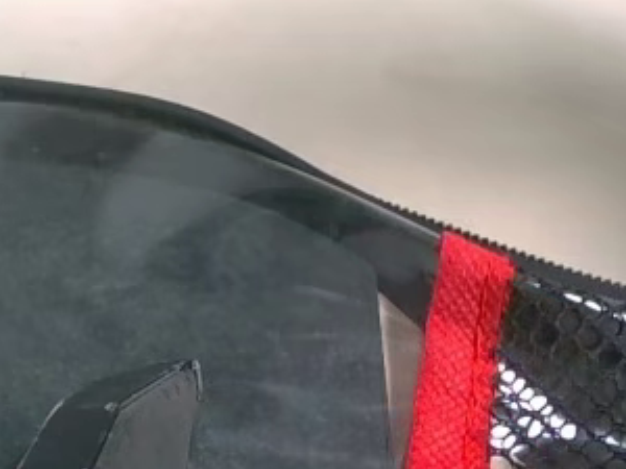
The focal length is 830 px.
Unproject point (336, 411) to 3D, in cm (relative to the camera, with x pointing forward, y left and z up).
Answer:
(12.2, -0.4, -2.7)

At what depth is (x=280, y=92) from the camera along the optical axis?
0.20 metres

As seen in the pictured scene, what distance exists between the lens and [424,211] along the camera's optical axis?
172 millimetres

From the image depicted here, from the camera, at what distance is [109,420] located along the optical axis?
0.255 feet

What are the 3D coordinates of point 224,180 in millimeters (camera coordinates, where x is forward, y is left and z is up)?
(157, 16, 10)

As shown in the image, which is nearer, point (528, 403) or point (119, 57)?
point (528, 403)

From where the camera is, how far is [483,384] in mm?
122

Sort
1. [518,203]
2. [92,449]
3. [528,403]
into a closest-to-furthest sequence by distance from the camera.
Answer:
[92,449], [528,403], [518,203]

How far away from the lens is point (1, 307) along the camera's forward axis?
128mm

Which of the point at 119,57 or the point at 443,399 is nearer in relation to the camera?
the point at 443,399

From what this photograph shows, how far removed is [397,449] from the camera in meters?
0.12

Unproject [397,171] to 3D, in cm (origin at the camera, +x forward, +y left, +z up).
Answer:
(18.3, -1.9, 1.4)

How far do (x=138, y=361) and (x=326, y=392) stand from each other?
0.03 m

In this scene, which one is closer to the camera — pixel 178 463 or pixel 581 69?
pixel 178 463

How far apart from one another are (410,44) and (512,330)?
0.385 ft

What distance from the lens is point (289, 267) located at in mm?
144

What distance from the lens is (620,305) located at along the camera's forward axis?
0.12 metres

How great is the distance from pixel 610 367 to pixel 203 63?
126 mm

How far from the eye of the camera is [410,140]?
0.631 feet

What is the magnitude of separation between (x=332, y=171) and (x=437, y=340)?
0.201ft

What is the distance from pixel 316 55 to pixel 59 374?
120 millimetres

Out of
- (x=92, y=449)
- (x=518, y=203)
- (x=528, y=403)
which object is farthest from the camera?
(x=518, y=203)
